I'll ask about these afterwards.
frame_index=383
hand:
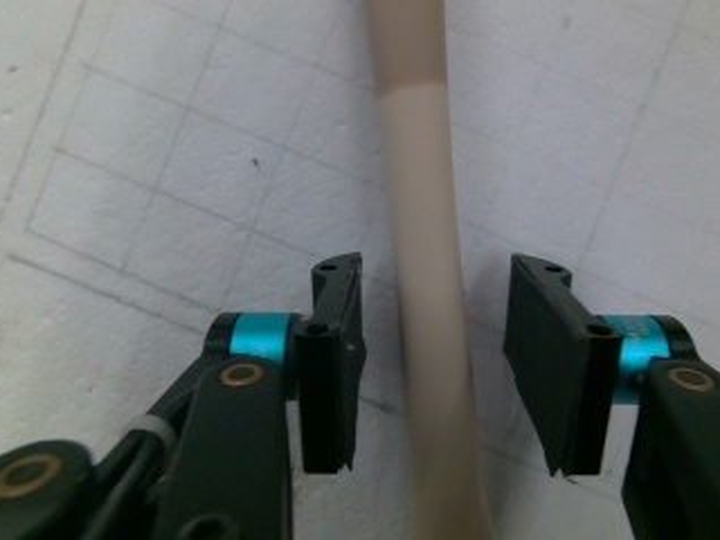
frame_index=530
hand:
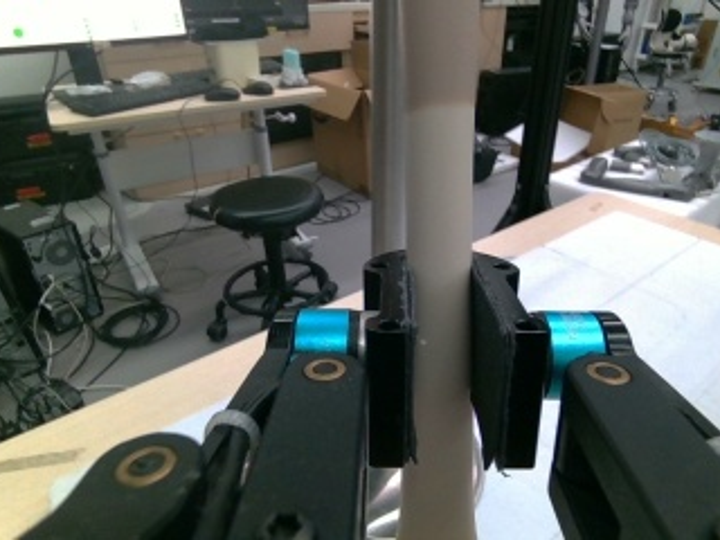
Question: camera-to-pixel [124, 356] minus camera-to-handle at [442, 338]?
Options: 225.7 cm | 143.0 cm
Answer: 143.0 cm

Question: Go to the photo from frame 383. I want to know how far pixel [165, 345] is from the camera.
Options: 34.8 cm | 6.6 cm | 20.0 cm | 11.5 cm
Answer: 11.5 cm

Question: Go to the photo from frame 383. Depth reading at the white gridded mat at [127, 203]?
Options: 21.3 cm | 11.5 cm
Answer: 11.5 cm

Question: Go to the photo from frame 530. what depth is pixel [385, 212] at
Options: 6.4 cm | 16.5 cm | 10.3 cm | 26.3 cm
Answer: 26.3 cm

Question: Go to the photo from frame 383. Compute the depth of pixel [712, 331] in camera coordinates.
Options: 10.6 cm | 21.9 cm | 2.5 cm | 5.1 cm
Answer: 10.6 cm

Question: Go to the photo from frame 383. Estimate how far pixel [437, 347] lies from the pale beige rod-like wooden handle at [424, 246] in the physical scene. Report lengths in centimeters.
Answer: 1.8 cm

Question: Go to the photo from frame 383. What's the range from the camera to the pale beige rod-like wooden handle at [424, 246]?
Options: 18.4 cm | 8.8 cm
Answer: 8.8 cm

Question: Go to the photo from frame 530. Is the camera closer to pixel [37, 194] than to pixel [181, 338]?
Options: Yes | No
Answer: No

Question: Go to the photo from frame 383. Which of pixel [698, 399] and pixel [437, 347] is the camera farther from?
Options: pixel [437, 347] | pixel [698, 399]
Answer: pixel [437, 347]

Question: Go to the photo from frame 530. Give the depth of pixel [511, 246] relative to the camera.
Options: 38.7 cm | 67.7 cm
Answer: 67.7 cm

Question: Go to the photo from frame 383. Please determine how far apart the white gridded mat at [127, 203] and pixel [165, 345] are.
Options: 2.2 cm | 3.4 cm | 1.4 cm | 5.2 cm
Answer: 3.4 cm

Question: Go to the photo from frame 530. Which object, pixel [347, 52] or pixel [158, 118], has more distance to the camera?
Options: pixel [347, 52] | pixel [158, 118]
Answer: pixel [347, 52]

